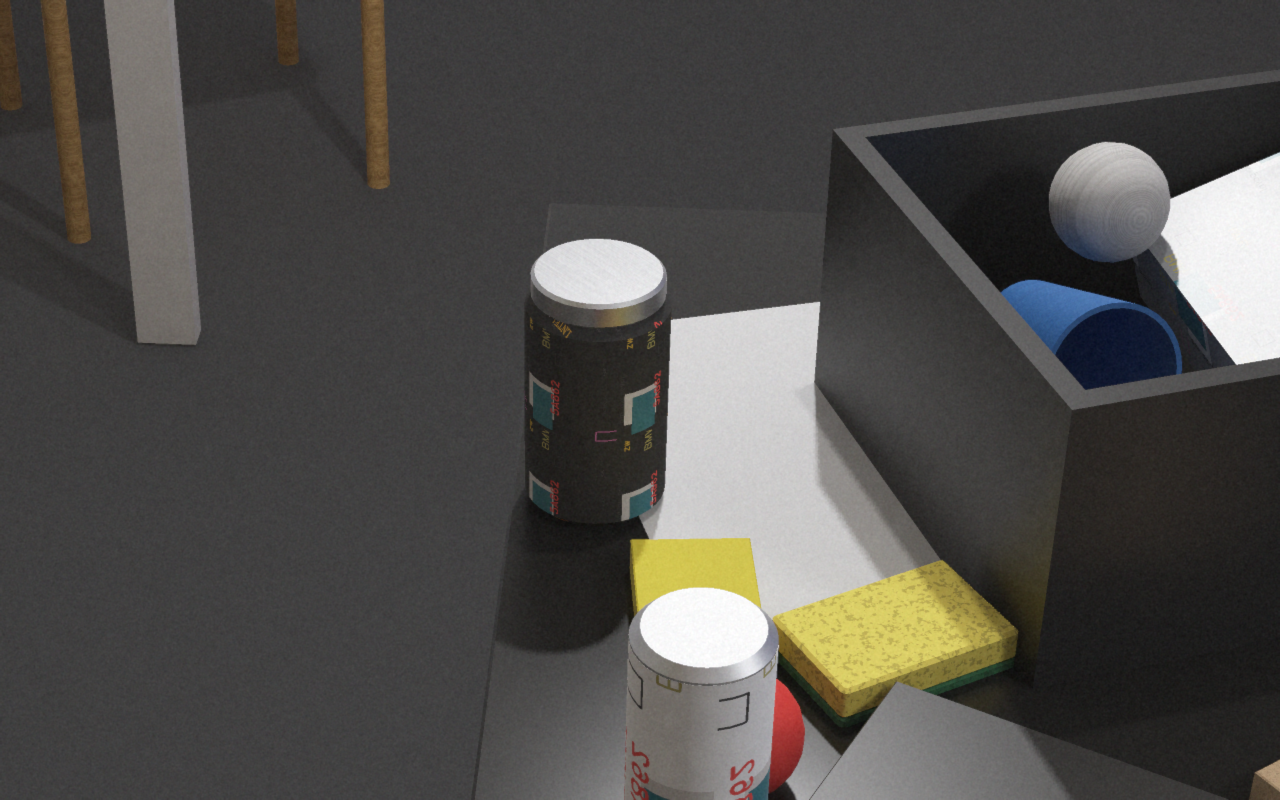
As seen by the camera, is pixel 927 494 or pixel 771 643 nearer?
pixel 771 643

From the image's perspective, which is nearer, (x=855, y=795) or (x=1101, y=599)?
(x=855, y=795)

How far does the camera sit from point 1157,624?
4.230 feet

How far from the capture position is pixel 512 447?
270.2cm

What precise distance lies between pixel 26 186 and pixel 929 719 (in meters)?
2.173

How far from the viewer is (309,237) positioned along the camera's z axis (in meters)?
3.069

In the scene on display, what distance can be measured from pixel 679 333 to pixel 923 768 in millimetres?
439

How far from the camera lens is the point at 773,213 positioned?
1.698m

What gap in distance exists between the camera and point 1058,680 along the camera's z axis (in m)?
1.288

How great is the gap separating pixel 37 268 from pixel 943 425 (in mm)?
1873

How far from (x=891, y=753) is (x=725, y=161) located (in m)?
2.107

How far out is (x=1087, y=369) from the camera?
4.568 ft

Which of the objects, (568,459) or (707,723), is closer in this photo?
(707,723)

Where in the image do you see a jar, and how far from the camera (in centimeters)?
(596, 381), 133.5 centimeters

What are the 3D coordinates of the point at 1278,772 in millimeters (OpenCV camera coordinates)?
(304, 177, 1204)

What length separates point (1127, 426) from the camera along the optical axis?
3.968 feet

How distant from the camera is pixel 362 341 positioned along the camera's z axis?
287.3 cm

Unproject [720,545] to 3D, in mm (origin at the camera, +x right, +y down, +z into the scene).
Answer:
(43, 77, 1347)
